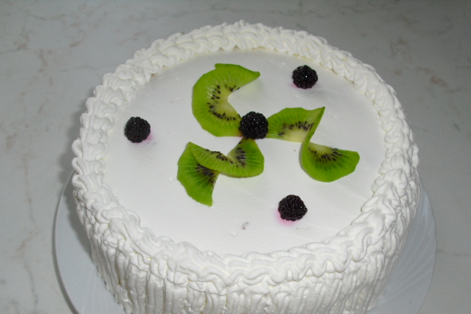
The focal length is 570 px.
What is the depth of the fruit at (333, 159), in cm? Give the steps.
Endpoints: (300, 156), (355, 169)
Physical size ≈ 3.9 cm
Apparent size = √((355 − 300)² + (169 − 156)²) = 57 px
Distance = focal length × physical size ÷ apparent size = 570 × 3.9 ÷ 57 = 39.0 cm
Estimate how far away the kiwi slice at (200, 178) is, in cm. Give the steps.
Endpoints: (189, 142), (210, 206)
Physical size ≈ 4.5 cm
Apparent size = √((210 − 189)² + (206 − 142)²) = 67 px
Distance = focal length × physical size ÷ apparent size = 570 × 4.5 ÷ 67 = 38.3 cm
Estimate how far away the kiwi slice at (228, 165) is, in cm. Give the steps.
Endpoints: (197, 162), (263, 156)
Physical size ≈ 4.6 cm
Apparent size = √((263 − 197)² + (162 − 156)²) = 66 px
Distance = focal length × physical size ÷ apparent size = 570 × 4.6 ÷ 66 = 39.7 cm
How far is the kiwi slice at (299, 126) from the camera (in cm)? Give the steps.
Endpoints: (267, 119), (321, 118)
Physical size ≈ 3.9 cm
Apparent size = √((321 − 267)² + (119 − 118)²) = 54 px
Distance = focal length × physical size ÷ apparent size = 570 × 3.9 ÷ 54 = 41.2 cm
